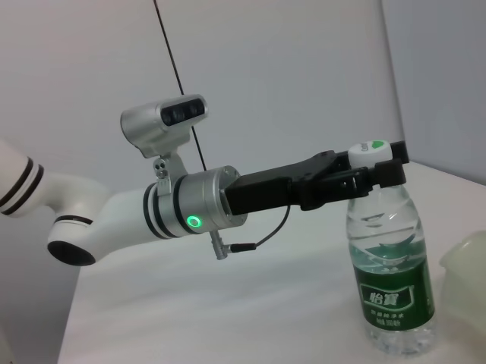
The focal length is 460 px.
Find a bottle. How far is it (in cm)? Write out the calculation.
Pixel: (383, 225)
Endpoints: (356, 277), (427, 265)
Span in pixels = sqrt((427 - 356)^2 + (277 - 265)^2) = 72 px
True span: about 5.5 cm
Depth = focal length * true span / span in pixels = 460 * 5.5 / 72 = 35.1 cm
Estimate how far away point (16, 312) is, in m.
0.748
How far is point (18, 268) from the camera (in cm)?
72.9
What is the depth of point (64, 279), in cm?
75.4
